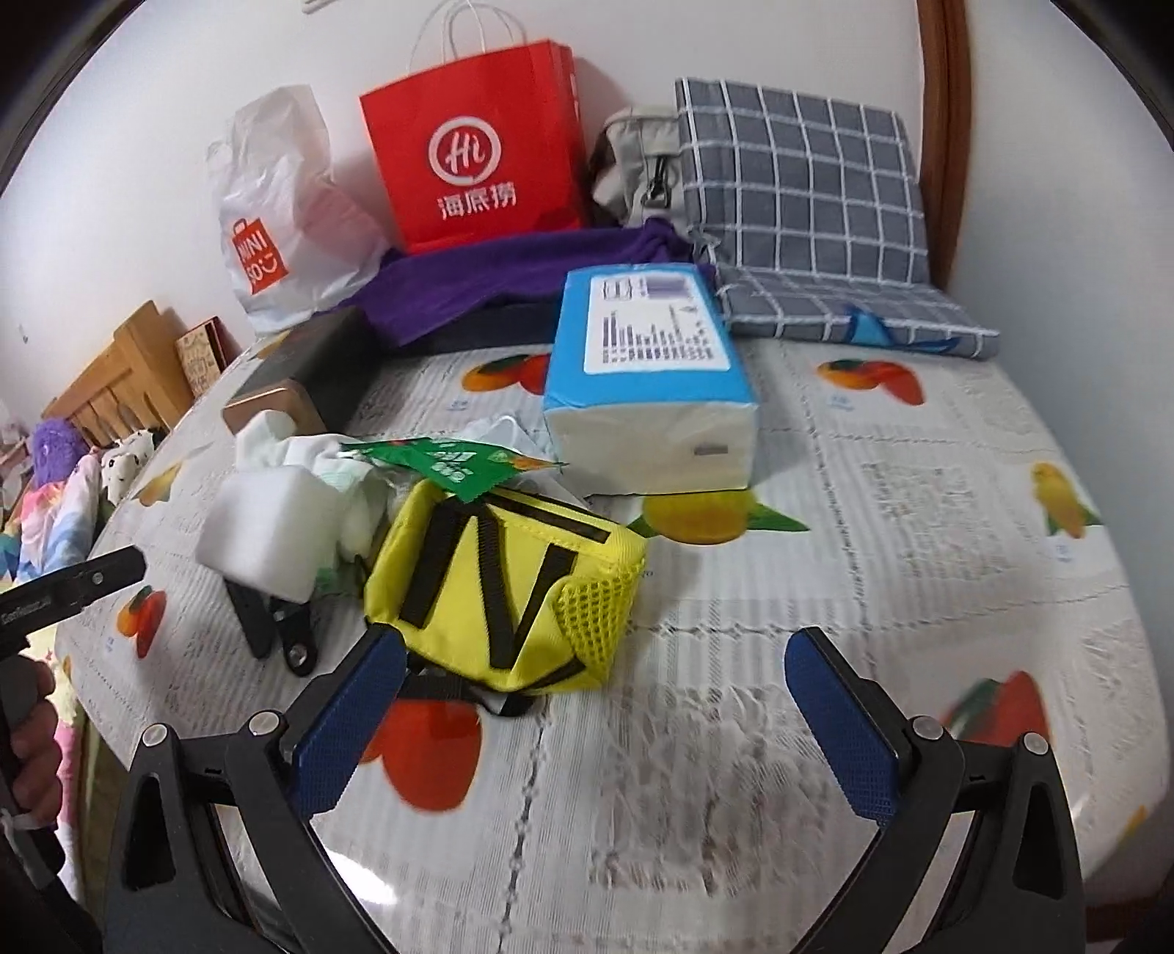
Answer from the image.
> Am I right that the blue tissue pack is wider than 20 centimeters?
nope
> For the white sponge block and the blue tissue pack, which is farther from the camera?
blue tissue pack
